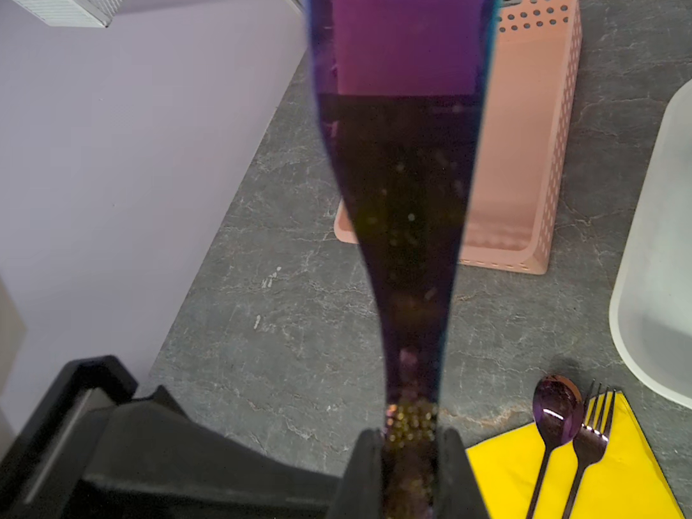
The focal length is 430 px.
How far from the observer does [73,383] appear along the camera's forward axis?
0.482ft

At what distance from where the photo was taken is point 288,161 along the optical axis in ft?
2.168

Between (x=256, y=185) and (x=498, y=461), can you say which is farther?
(x=256, y=185)

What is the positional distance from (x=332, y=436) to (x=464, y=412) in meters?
0.151

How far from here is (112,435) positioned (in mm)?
126

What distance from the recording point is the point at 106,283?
0.651 metres

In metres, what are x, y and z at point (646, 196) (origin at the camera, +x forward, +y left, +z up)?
(0.297, -0.230, 0.045)

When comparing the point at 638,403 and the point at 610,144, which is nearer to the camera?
the point at 638,403

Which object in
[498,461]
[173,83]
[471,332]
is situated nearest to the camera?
[498,461]

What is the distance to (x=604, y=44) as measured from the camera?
40.9cm

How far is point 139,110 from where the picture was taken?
61.8 cm

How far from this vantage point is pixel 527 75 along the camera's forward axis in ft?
1.474

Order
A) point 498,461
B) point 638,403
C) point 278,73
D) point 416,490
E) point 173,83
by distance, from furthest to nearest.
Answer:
point 278,73
point 173,83
point 498,461
point 638,403
point 416,490

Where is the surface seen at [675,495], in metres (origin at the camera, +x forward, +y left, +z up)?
(0.297, -0.236, -0.158)

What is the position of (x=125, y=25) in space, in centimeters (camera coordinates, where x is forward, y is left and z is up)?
(58.0, 28.7, 29.1)

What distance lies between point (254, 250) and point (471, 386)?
14.40 inches

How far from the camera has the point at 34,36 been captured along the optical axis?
1.719ft

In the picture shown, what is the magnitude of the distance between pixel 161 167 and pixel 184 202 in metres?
0.061

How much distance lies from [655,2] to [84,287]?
76.5 centimetres

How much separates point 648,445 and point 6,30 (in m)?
0.733

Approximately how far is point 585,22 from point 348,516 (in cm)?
53.1

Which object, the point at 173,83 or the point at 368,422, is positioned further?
the point at 173,83

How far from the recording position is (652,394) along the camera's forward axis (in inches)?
12.53
